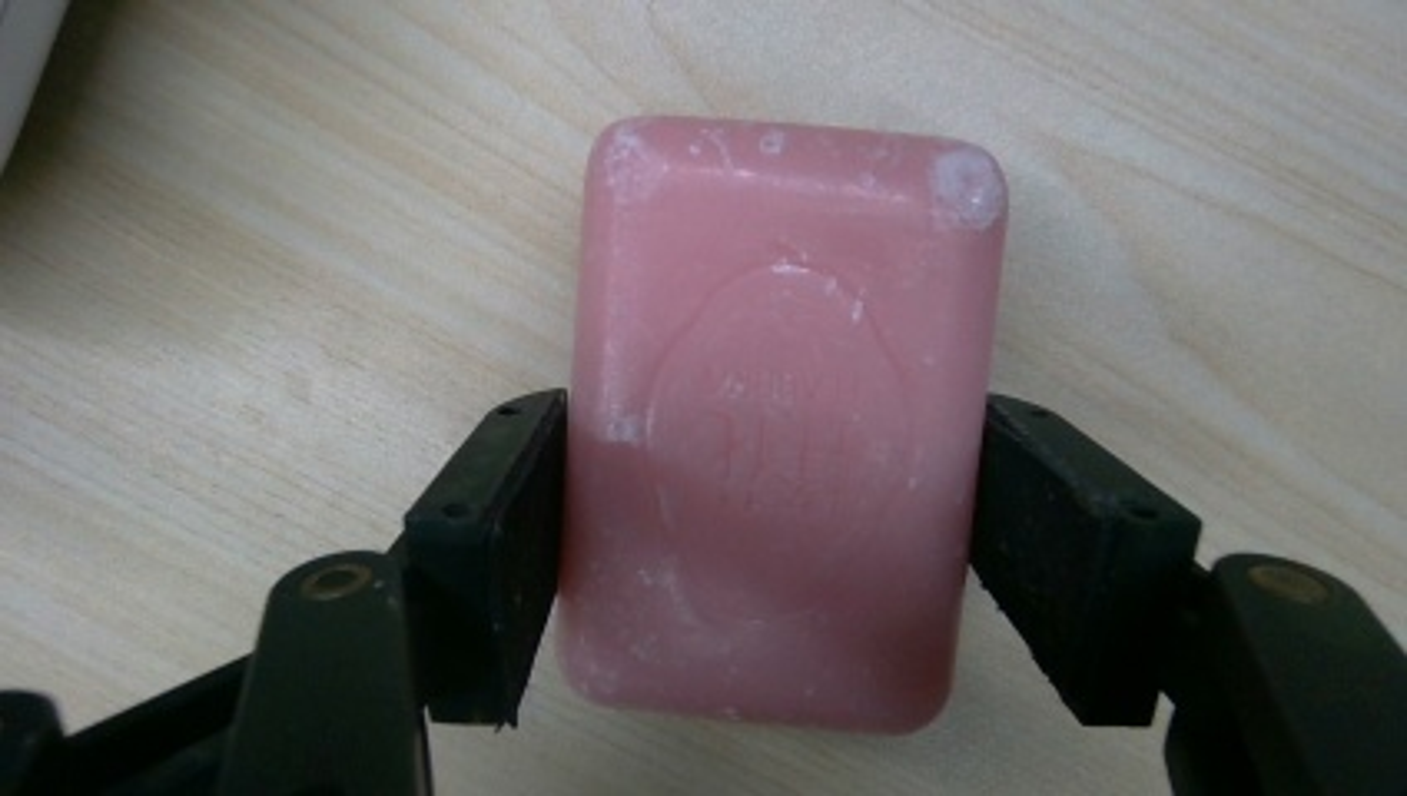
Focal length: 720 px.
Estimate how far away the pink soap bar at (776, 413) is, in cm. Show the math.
Physical size ≈ 7.0 cm
Edges: (749, 719), (803, 128)
Size in pixels = √((803 − 749)² + (719 − 128)²) = 593 px
Depth = focal length × physical size ÷ size in pixels = 720 × 7.0 ÷ 593 = 8.5 cm
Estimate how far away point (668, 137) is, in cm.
8.1
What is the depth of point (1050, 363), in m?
0.11
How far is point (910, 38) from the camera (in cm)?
10.9
